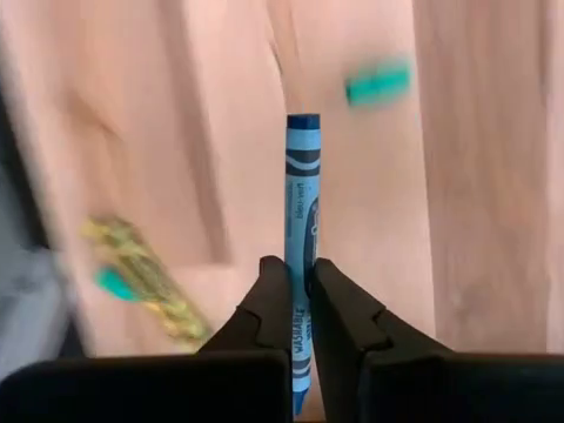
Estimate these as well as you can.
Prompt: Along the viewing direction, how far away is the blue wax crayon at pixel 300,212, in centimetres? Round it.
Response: 9 centimetres.

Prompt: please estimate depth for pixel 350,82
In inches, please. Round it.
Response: 6 inches.

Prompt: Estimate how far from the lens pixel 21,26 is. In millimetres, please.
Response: 168 millimetres.

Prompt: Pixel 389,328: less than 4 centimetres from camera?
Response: No.

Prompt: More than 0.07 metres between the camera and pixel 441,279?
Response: Yes.

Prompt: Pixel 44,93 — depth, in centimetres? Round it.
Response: 17 centimetres.

